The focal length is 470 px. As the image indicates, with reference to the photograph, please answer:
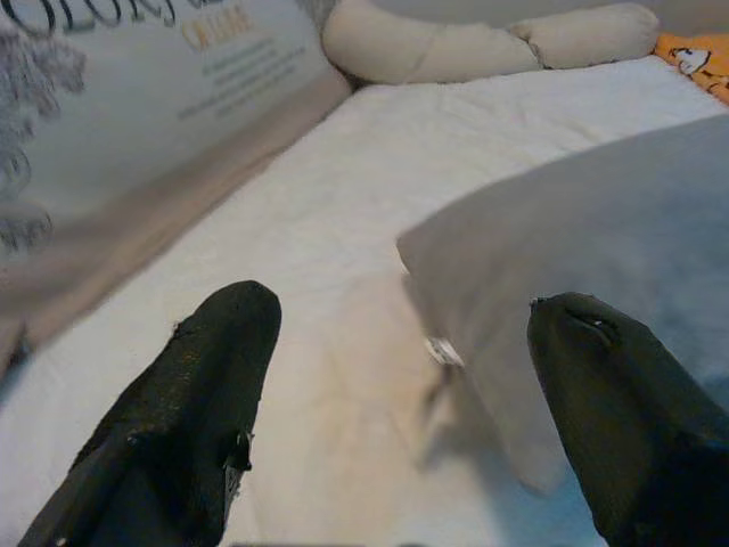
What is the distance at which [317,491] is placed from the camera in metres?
0.307

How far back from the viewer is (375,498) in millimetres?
298

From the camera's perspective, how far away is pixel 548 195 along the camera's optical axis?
0.300 meters

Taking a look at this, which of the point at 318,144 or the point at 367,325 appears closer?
the point at 367,325

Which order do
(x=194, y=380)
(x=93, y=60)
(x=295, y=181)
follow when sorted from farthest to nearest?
(x=295, y=181), (x=93, y=60), (x=194, y=380)

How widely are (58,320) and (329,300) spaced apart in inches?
11.30

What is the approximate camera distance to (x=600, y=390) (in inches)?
2.95

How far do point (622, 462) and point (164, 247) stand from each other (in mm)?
619

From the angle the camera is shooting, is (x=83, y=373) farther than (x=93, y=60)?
No

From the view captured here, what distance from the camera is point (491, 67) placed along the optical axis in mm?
1011

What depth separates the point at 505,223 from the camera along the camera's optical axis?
291mm

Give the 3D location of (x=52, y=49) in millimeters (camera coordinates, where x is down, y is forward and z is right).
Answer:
(-251, 514, -353)

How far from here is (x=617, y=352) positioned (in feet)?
0.242

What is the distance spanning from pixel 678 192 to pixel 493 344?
0.146 m

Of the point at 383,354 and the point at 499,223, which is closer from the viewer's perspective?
the point at 499,223

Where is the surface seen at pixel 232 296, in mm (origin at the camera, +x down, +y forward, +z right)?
(5, 93, -27)

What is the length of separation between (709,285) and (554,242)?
0.077 m

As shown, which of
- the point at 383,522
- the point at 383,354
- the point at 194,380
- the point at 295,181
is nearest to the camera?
the point at 194,380

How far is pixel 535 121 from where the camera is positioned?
77.0cm

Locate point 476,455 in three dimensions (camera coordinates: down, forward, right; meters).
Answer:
(0.123, 0.311, 0.074)

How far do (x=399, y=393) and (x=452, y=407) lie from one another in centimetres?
4.3

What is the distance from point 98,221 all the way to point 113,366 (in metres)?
0.210

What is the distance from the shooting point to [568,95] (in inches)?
33.07
